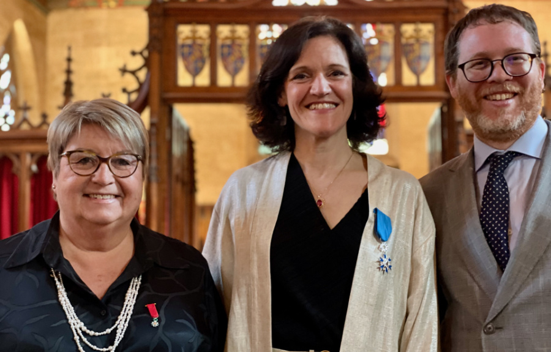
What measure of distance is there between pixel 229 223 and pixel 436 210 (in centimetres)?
80

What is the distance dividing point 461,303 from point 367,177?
0.55m

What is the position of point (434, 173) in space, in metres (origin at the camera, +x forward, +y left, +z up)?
(2.41, -0.66, 0.01)

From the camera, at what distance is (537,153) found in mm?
2086

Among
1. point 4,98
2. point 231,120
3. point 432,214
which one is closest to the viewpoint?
point 432,214

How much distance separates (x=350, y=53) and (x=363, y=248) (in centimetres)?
69

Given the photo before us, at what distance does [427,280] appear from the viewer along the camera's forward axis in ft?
6.26

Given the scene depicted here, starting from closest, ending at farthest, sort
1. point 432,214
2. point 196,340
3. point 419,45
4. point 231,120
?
point 196,340 → point 432,214 → point 419,45 → point 231,120

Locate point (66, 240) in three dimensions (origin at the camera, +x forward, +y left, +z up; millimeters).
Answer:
(1862, 667, -205)

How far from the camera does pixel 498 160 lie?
7.00 feet

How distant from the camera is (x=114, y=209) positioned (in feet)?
5.92

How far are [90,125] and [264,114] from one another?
675 mm

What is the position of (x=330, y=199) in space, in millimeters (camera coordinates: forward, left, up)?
(2023, -192, -81)

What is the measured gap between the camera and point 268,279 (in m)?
1.92

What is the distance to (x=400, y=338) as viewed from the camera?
1.92m

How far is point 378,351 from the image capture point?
1855 millimetres

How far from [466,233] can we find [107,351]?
1.26 meters

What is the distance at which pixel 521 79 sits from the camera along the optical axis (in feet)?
6.85

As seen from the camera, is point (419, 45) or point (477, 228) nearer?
point (477, 228)

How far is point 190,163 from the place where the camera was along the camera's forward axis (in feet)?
17.4

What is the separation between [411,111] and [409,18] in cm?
636

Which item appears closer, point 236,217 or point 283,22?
point 236,217
